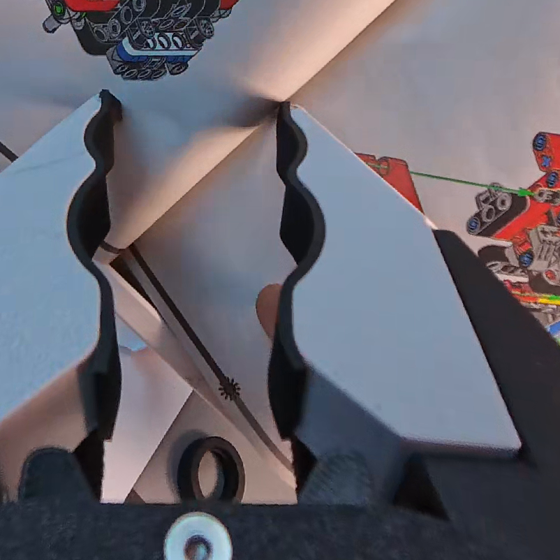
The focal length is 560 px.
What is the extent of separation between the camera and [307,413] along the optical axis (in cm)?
8.0

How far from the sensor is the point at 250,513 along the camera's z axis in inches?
2.29

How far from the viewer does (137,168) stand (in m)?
0.146

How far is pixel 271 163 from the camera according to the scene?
156 millimetres

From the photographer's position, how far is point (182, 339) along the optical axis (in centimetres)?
18.0

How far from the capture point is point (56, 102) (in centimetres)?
13.8
